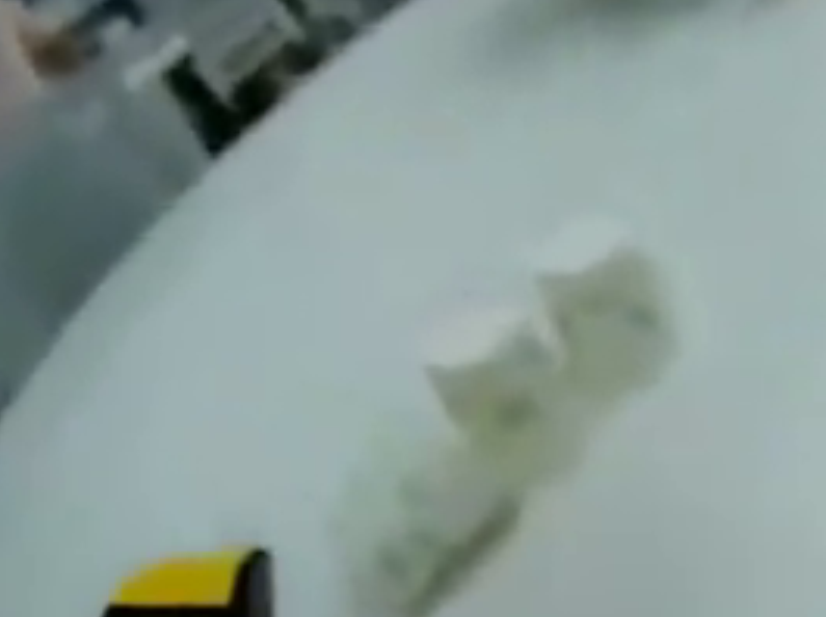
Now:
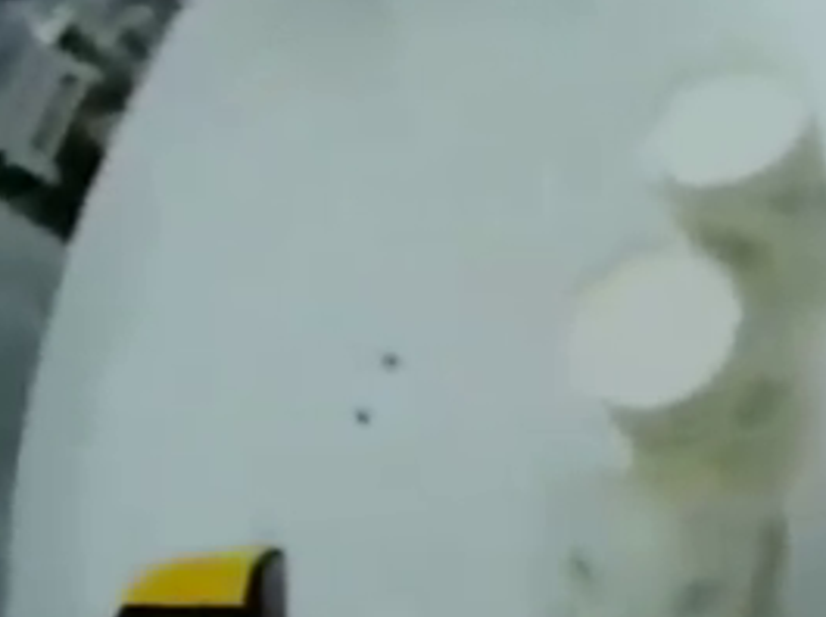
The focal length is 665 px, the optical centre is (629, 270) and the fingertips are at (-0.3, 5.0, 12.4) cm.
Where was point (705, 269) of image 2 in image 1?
[545, 327]
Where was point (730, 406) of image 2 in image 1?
[494, 405]
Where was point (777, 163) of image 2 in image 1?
[593, 273]
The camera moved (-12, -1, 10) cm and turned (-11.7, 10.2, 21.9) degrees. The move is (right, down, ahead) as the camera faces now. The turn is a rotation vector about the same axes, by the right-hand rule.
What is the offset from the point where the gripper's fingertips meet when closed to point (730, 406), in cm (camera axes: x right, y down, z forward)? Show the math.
Same point in image 1: (494, 405)
Lens distortion: small
Without the rotation = (494, 405) rotated by (11.7, -10.2, -21.9) degrees = (410, 337)
Shift in x = 410 − 730 = -320 px
Pixels from centre = 410 − 629 = -219 px
Depth = (focal length × move right − pixels from centre × move ahead) / shift = (665 × (-12) − (-219) × 10) / (-320) = (-7980 − (-2190)) / (-320) = -5790 / (-320) = 18.1 cm
Right of the camera = (x − centre x) × depth / focal length = (730 − 629) × 18.1 / 665 = 2.7 cm
Down from the camera = (y − centre y) × depth / focal length = (406 − 270) × 18.1 / 665 = 3.7 cm
From the fingertips = (right, down, depth) − fingertips = (2.7, 3.7, 18.1) − (-0.3, 5.0, 12.4) = (3.0, -1.3, 5.7) cm
Between the fingers? no
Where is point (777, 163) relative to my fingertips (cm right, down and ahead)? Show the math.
Same point in image 1: (593, 273)
Lens distortion: small
Without the rotation = (593, 273) rotated by (11.7, -10.2, -21.9) degrees = (450, 174)
Shift in x = 450 − 777 = -327 px
Pixels from centre = 450 − 629 = -179 px
Depth = (focal length × move right − pixels from centre × move ahead) / shift = (665 × (-12) − (-179) × 10) / (-327) = (-7980 − (-1790)) / (-327) = -6190 / (-327) = 18.9 cm
Right of the camera = (x − centre x) × depth / focal length = (777 − 629) × 18.9 / 665 = 4.2 cm
Down from the camera = (y − centre y) × depth / focal length = (163 − 270) × 18.9 / 665 = -3.0 cm
From the fingertips = (right, down, depth) − fingertips = (4.2, -3.0, 18.9) − (-0.3, 5.0, 12.4) = (4.5, -8.0, 6.5) cm
Between the fingers? no
